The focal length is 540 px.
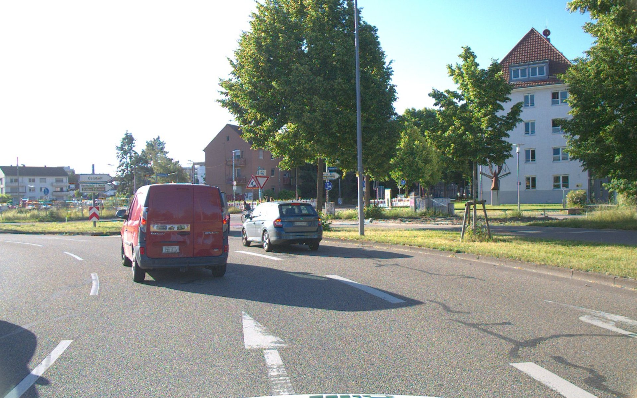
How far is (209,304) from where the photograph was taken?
773 centimetres

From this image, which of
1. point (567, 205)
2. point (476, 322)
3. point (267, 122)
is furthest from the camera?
point (567, 205)

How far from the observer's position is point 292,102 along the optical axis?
71.0 ft

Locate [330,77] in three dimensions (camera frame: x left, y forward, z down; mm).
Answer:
(-296, 22501, -4739)

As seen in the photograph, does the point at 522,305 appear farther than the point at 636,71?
No

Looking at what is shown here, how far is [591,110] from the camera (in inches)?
799

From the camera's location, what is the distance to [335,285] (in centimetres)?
917

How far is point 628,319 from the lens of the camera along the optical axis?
21.7ft

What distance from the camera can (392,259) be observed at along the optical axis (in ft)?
42.6

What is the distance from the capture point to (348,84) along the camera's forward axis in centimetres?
2190

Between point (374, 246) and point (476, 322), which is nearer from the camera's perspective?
point (476, 322)

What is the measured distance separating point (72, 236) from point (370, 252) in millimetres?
14620

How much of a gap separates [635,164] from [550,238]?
6.32 metres

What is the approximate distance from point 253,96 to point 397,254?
37.8 ft

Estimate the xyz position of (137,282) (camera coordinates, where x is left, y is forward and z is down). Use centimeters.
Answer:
(333, 961, 149)

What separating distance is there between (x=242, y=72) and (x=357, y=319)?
17.5 meters

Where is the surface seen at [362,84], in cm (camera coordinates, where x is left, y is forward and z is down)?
(-160, 2202, -436)

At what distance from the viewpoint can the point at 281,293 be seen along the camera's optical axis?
8.58 meters

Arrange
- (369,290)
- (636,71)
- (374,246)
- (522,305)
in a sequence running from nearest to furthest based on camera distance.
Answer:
1. (522,305)
2. (369,290)
3. (374,246)
4. (636,71)

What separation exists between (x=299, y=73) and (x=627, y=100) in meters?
12.2

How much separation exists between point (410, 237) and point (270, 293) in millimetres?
9531

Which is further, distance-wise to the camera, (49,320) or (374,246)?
(374,246)

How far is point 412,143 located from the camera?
7212cm
